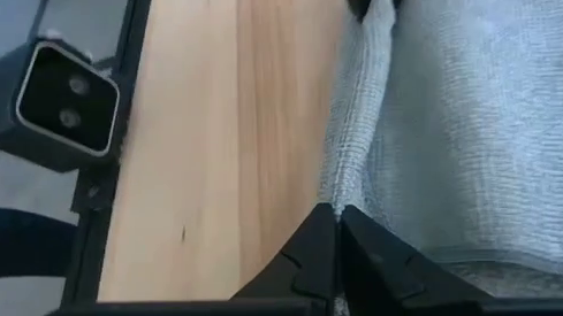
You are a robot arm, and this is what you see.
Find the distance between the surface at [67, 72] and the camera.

approx. 0.167m

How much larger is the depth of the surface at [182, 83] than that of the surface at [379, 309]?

approx. 0.140m

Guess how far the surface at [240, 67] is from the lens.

approx. 0.197m

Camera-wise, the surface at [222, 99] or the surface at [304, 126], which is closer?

the surface at [304, 126]

